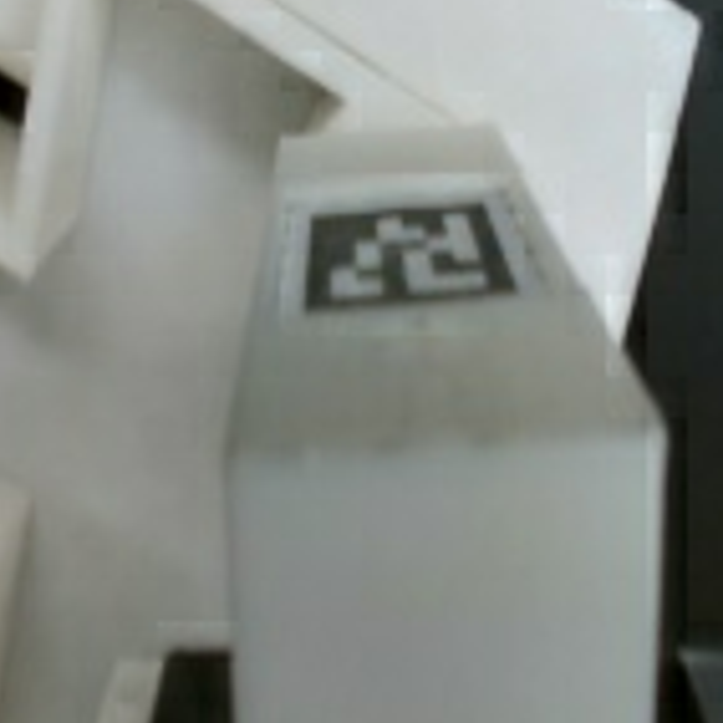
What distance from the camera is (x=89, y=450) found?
15.3cm

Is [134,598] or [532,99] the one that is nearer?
[532,99]

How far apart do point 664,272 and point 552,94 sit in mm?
48

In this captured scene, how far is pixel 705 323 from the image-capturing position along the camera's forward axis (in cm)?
15.4

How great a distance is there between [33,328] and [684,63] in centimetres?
11.5

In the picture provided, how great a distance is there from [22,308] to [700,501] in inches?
5.17

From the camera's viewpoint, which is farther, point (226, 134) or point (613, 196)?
point (226, 134)

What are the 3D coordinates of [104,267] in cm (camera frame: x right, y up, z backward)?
(-4.7, 1.0, -14.7)

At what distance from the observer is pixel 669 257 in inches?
5.97

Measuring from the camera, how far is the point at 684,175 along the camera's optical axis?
5.87 inches

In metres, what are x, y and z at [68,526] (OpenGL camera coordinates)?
(-0.056, -0.018, -0.156)

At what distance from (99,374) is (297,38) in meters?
0.060

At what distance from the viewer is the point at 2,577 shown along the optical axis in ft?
0.472

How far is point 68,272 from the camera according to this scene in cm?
14.8

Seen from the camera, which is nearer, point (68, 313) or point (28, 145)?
point (28, 145)

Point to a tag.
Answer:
(425, 252)

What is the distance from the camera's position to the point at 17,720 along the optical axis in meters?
0.163

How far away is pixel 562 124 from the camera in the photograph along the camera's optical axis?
0.118 m
